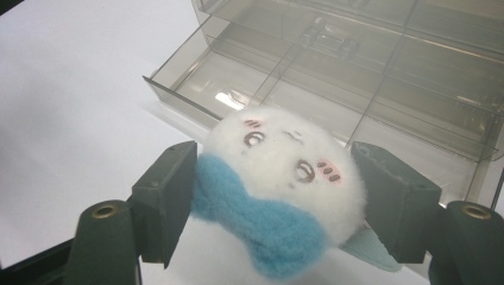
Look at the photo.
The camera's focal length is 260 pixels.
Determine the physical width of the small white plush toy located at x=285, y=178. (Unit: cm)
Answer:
5.3 cm.
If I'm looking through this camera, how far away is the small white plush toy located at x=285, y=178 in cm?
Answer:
7.0 cm.
